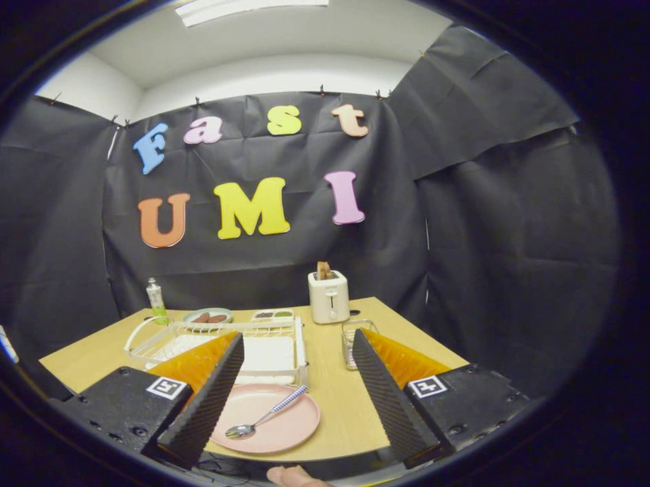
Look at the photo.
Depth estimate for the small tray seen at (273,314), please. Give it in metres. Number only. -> 0.737
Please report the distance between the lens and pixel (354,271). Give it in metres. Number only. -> 1.022
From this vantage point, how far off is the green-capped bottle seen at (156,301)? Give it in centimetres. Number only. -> 60.2
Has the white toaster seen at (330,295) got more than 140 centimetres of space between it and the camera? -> Nope
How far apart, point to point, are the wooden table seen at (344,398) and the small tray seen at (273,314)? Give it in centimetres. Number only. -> 51.0
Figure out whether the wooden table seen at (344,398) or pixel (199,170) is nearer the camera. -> wooden table seen at (344,398)
